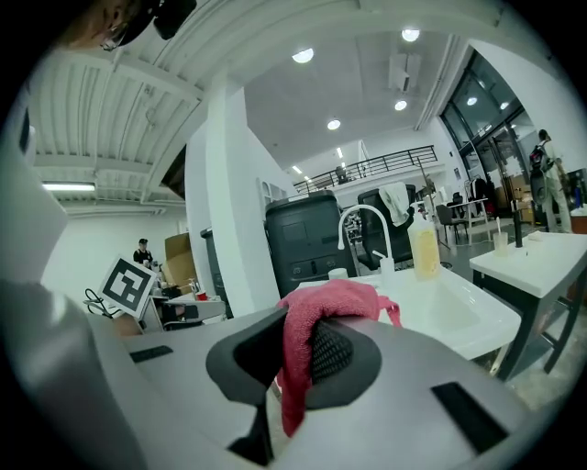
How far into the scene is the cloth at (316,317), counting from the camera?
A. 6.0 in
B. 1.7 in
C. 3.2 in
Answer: C. 3.2 in
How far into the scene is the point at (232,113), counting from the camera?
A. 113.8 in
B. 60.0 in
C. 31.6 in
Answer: C. 31.6 in
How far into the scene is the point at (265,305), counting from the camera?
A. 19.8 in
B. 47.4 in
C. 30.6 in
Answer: C. 30.6 in
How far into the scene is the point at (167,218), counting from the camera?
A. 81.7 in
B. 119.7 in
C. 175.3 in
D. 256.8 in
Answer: B. 119.7 in
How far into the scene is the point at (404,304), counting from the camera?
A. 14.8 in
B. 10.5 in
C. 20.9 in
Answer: A. 14.8 in
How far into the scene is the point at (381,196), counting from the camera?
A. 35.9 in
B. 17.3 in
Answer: A. 35.9 in
